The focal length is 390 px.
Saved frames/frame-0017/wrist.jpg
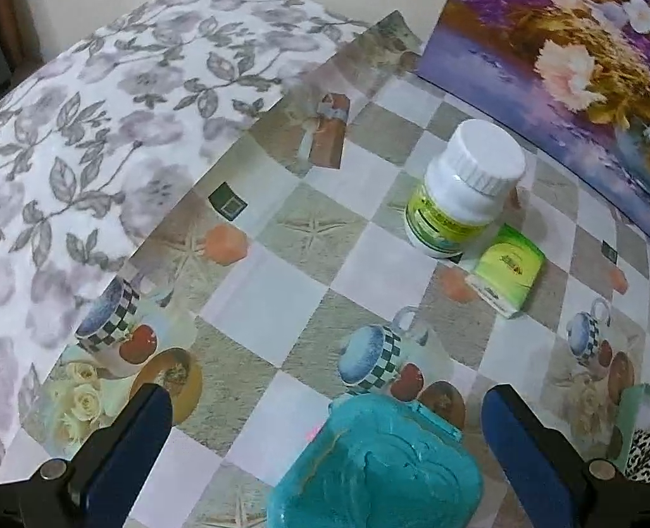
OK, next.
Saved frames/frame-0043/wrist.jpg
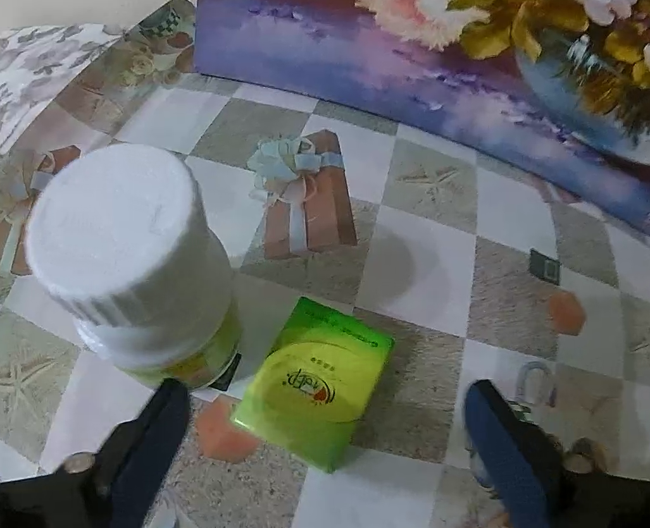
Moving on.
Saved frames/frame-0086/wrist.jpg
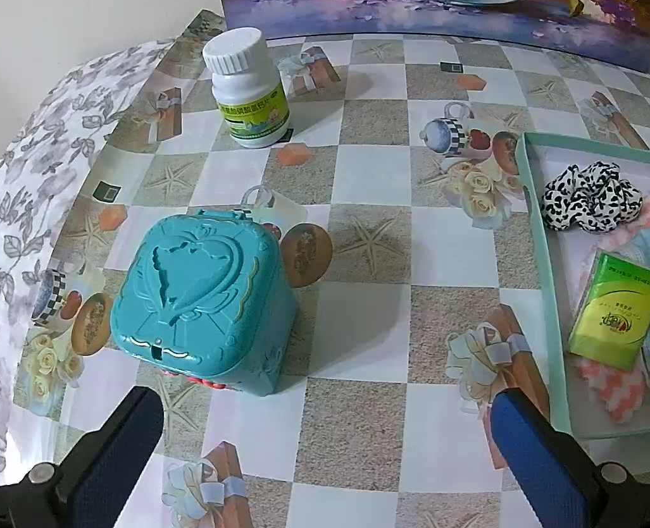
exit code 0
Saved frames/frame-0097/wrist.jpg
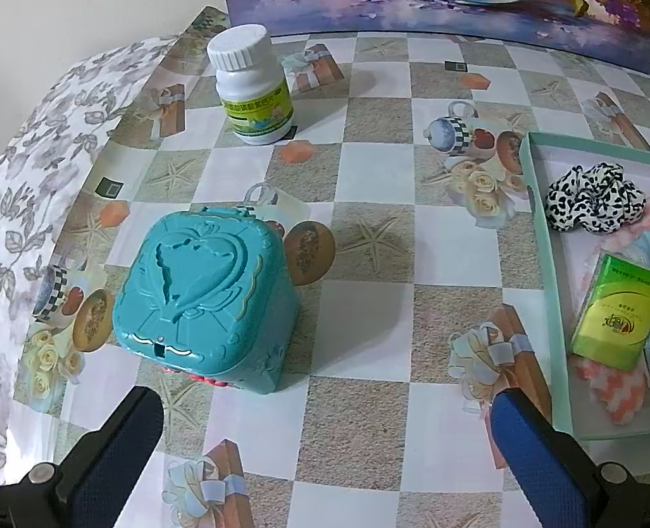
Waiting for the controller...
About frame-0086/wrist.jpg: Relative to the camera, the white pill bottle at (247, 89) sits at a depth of 283 millimetres.
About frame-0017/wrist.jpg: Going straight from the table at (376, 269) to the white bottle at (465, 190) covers 90 millimetres.
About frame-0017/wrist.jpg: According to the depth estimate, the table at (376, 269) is 282 millimetres from the camera.
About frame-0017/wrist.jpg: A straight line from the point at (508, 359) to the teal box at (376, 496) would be 179 millimetres long.
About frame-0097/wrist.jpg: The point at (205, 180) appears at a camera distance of 329 millimetres.
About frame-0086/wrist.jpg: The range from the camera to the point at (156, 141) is 367 millimetres.
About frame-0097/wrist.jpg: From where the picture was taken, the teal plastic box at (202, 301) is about 169 millimetres away.
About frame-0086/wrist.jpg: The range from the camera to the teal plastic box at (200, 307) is 169 millimetres.
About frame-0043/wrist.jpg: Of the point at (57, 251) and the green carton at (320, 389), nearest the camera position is the point at (57, 251).
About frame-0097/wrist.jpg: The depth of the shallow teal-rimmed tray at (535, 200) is 249 millimetres.
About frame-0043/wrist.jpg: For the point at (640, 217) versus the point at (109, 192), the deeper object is the point at (640, 217).
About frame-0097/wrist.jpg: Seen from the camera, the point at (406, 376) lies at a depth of 226 millimetres.
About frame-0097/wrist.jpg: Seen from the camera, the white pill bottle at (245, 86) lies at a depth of 282 millimetres.
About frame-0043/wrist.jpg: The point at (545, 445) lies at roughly 73 millimetres from the camera.
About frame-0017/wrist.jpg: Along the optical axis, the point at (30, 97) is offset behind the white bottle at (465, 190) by 89 millimetres.
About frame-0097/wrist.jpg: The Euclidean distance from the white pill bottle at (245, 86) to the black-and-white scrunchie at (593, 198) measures 278 millimetres.
